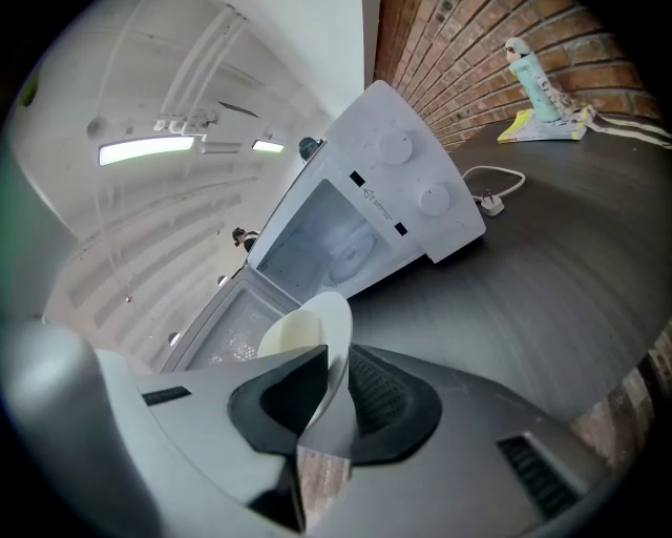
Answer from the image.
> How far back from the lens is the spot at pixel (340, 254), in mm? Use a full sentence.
The distance from the camera to the spot at pixel (340, 254) is 527 mm.
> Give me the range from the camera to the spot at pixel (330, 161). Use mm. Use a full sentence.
The camera sees the spot at pixel (330, 161) at a depth of 202 mm.
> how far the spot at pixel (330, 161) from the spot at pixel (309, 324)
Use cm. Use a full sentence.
The segment joining the spot at pixel (330, 161) and the spot at pixel (309, 324) has a length of 21.3 cm.
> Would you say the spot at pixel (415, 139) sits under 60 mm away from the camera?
no
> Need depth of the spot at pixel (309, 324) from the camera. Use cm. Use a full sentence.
Relative to the camera, the spot at pixel (309, 324) sits at a depth of 14.1 cm.
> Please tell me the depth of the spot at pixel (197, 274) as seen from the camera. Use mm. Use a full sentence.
The depth of the spot at pixel (197, 274) is 3955 mm.
